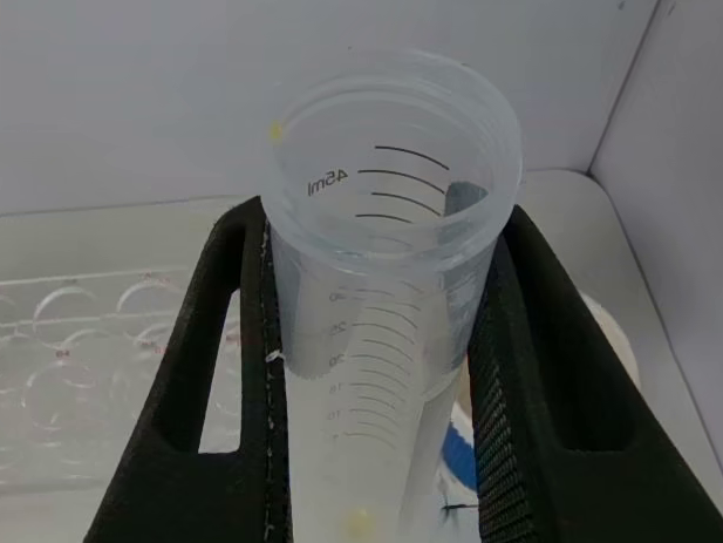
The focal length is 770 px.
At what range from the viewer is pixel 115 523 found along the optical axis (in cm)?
9.8

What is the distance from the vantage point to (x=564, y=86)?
42.0cm

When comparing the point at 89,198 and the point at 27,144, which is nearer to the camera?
the point at 27,144

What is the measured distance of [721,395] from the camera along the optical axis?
37.3 centimetres

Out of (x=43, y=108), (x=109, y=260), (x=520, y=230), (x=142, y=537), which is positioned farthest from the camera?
(x=109, y=260)

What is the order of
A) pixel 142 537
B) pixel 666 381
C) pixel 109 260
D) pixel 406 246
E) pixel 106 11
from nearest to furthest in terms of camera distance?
pixel 142 537
pixel 406 246
pixel 106 11
pixel 666 381
pixel 109 260

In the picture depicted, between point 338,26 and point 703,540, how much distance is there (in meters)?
0.31

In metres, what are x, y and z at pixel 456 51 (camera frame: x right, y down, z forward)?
(0.048, -0.113, 0.391)

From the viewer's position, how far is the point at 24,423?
0.36 metres

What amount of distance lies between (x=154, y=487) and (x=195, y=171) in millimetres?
350

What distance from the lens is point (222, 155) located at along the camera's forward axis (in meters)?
0.43

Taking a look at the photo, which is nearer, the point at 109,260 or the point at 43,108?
the point at 43,108

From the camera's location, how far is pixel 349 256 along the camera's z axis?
0.13 m

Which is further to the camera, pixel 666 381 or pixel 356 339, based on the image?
pixel 666 381

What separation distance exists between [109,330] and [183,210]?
106mm

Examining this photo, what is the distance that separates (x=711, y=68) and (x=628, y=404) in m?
0.28

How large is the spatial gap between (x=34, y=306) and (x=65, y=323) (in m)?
0.03

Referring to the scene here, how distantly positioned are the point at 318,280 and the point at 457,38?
28.2 cm

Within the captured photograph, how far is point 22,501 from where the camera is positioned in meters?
0.35

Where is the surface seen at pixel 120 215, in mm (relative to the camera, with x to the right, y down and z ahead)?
(-146, -34, 449)

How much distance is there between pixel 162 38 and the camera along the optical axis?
1.168 feet

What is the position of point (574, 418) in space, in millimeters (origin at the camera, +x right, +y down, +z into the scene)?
(34, 24, 127)

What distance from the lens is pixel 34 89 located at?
0.37m
